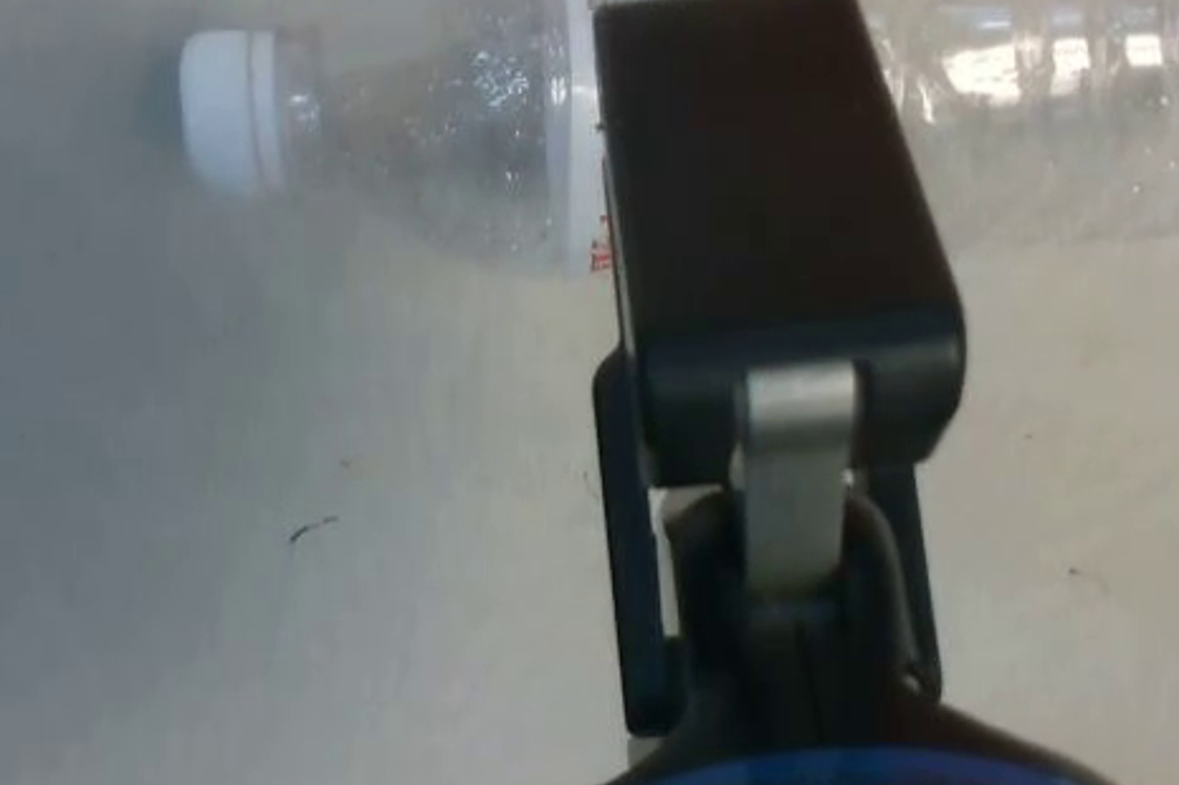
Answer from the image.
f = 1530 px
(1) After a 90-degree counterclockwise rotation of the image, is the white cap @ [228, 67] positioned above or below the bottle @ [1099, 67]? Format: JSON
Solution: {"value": "below"}
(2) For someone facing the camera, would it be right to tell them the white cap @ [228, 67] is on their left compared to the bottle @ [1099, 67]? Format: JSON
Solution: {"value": "no"}
